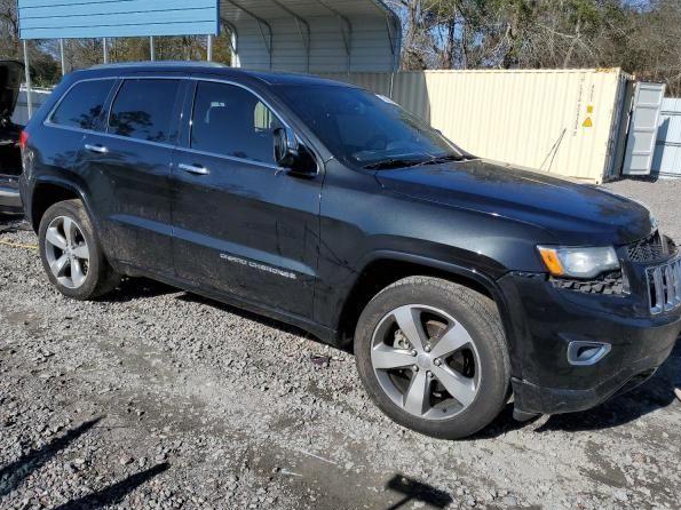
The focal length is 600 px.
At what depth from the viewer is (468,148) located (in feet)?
49.1

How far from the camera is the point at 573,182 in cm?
384

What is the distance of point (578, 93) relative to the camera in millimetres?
12983

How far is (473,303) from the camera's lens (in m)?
2.97

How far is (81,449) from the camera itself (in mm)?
2978

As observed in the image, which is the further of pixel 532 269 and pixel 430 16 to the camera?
pixel 430 16

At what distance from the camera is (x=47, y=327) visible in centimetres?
448

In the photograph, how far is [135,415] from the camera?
333cm

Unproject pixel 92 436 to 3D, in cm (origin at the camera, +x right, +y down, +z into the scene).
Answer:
(-127, 93, 310)

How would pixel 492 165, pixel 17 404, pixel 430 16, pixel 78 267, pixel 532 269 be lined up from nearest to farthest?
pixel 532 269 < pixel 17 404 < pixel 492 165 < pixel 78 267 < pixel 430 16

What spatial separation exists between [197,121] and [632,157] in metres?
13.6

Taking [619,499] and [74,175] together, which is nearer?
[619,499]

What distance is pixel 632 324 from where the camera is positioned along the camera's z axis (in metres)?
2.83

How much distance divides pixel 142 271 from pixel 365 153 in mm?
1985

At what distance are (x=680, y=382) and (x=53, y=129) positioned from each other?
5076 millimetres

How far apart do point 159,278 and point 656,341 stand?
10.6ft

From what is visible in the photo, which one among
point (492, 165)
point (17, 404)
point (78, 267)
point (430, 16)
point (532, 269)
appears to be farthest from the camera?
point (430, 16)

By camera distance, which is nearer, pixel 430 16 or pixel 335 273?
pixel 335 273

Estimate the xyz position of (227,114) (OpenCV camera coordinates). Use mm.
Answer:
(-745, -922, 3952)

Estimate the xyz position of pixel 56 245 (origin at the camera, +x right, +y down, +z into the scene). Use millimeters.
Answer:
(-2360, -81, 5004)

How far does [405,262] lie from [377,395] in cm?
78

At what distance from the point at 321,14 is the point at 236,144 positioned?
535 inches

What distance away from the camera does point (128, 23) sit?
39.5ft
